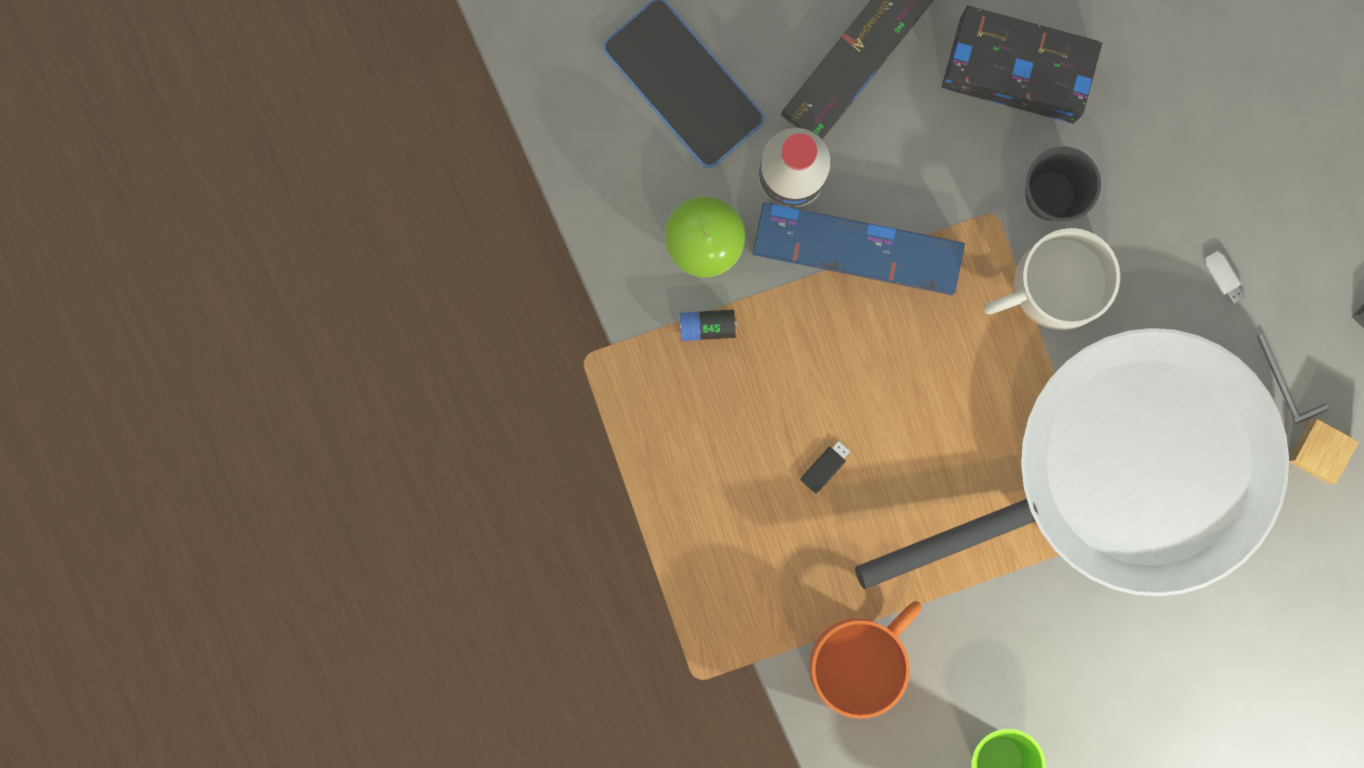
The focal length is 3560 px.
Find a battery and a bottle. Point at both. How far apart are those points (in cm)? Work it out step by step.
Battery: at (707, 325), depth ≈ 321.5 cm
Bottle: at (793, 168), depth ≈ 302.1 cm
Difference across the image ≈ 14.8 cm
Depth difference = 321.5 - 302.1 = 19.4 cm
Straight-line distance = sqrt(difference across the image^2 + depth difference^2) = sqrt(14.8^2 + 19.4^2) = 24.4 cm
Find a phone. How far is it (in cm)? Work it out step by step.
Position in the image: (683, 83)
Edge pixels: (628, 19), (738, 145)
Size in pixels = sqrt((738 - 628)^2 + (145 - 19)^2) = 167 px
Physical size ≈ 15.2 cm
Distance = focal length * physical size / size in pixels = 3560 * 15.2 / 167 = 324.0 cm
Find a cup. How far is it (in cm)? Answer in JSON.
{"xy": [1062, 184], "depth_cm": 324.3}
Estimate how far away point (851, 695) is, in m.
3.224
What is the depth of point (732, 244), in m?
3.186
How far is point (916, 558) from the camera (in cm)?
316.7
